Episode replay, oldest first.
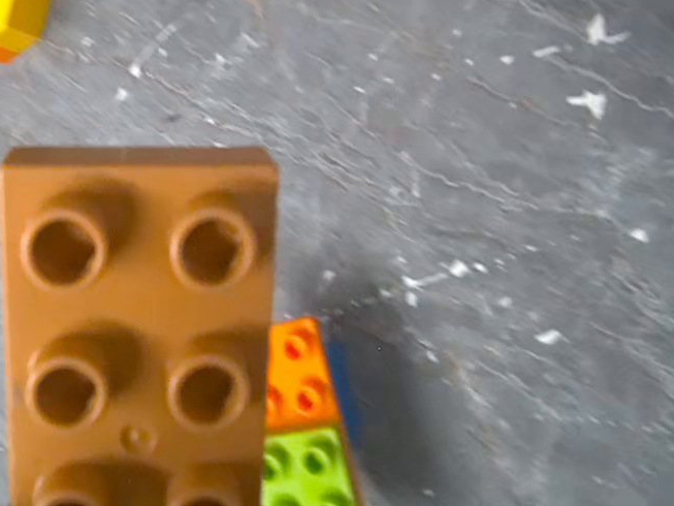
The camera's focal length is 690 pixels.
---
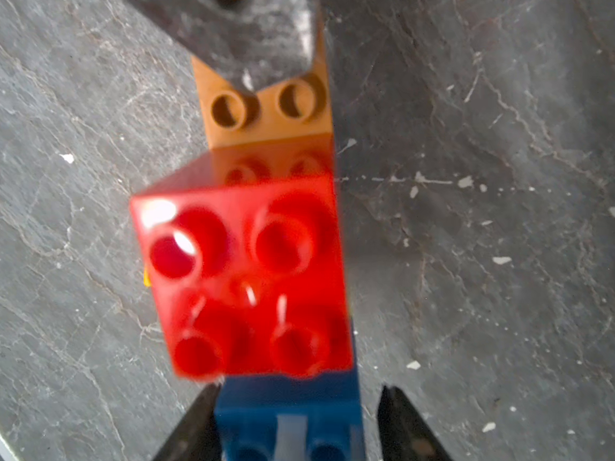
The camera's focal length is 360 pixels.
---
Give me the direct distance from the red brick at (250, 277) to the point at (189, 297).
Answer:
about 1.1 centimetres
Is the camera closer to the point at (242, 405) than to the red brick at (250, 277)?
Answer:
no
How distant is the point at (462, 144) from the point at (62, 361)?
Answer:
about 22.1 centimetres
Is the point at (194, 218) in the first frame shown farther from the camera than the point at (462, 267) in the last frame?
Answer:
no
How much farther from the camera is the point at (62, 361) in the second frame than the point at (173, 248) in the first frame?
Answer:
12.0 centimetres
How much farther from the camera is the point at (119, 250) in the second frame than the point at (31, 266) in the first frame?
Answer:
9.7 centimetres
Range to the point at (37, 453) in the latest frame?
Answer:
about 22.4 centimetres
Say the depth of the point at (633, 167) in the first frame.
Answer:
about 28.3 centimetres
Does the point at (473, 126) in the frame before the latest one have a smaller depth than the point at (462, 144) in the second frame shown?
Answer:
no
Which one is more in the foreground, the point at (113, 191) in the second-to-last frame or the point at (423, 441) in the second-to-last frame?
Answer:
the point at (113, 191) in the second-to-last frame
